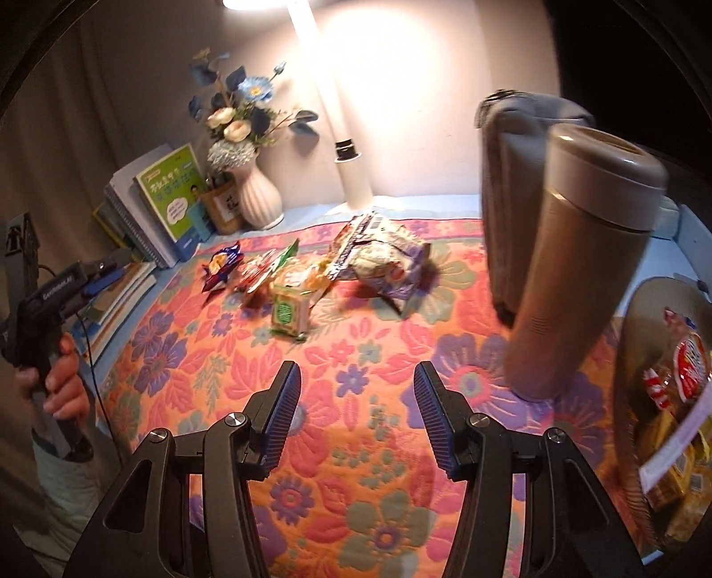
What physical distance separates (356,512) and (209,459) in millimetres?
160

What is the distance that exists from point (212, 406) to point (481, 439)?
282 mm

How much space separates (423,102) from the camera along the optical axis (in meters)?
0.361

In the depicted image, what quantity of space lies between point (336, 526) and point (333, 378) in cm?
13.8

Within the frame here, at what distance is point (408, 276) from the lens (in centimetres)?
27.3

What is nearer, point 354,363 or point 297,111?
point 354,363

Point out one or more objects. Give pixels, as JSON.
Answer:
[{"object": "pale sleeve", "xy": [67, 485]}]

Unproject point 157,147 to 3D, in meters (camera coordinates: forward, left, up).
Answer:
(0.510, 0.525, 0.400)

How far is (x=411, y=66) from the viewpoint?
31.8 centimetres

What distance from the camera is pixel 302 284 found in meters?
0.318

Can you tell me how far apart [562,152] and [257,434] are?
0.160m

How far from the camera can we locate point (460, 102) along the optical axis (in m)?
0.340

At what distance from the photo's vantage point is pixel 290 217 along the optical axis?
22.61 inches

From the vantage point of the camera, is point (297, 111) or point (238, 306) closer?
point (238, 306)

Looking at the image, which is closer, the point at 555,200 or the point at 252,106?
the point at 555,200

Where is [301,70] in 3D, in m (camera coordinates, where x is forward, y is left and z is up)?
(0.355, 0.093, 0.403)

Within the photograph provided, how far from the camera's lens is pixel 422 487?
6.30 inches

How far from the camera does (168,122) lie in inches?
19.05
